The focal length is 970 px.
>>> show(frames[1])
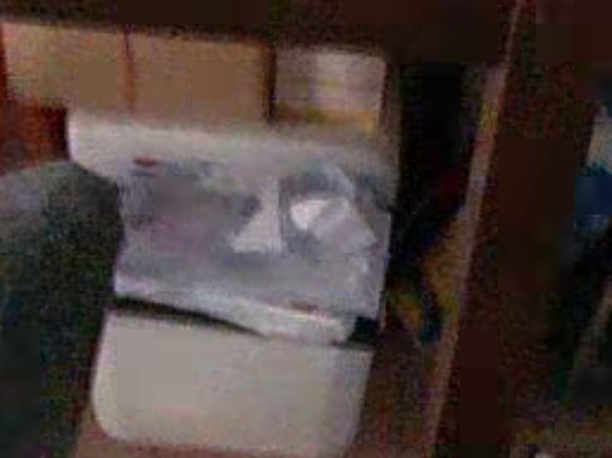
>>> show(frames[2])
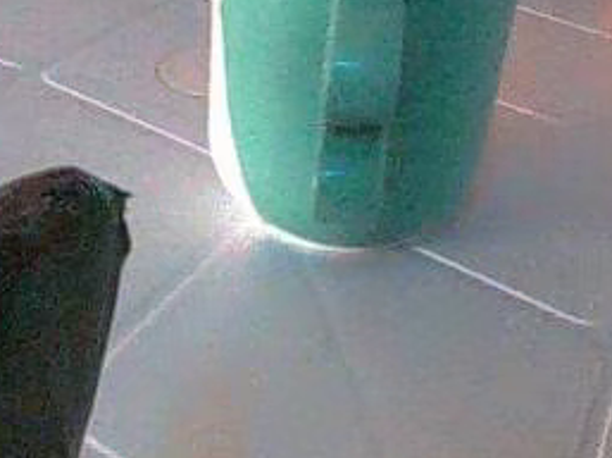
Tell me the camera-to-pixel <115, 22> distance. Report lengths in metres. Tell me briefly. The z-distance from the camera to pixel <115, 22> is 0.390 m.
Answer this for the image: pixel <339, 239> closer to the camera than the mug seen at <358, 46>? No.
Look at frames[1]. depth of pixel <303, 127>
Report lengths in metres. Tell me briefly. The range from the camera to pixel <303, 127> is 1.140 m.
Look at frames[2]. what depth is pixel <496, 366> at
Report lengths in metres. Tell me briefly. Looking through the camera, pixel <496, 366> is about 0.235 m away.
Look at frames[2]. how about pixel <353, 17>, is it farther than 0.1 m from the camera Yes.
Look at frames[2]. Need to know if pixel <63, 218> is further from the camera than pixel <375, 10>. No.
